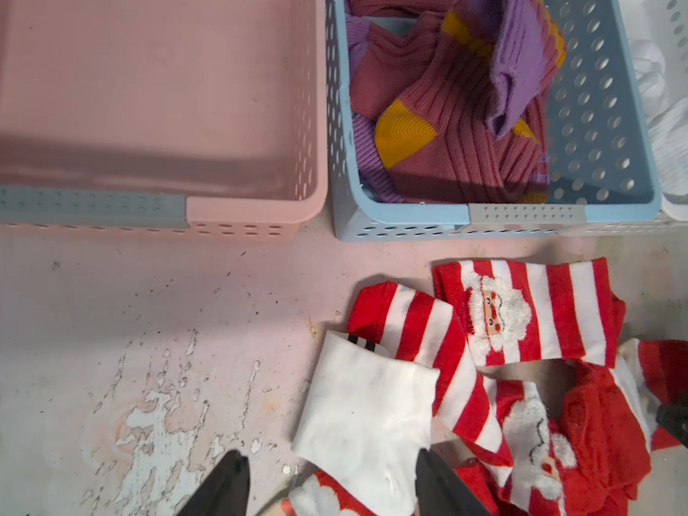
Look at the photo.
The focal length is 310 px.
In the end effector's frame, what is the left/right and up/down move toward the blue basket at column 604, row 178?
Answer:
Right 19.9 cm / up 4.6 cm.
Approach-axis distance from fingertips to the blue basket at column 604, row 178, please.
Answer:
17.2 cm.
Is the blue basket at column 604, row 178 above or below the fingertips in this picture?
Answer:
Above.
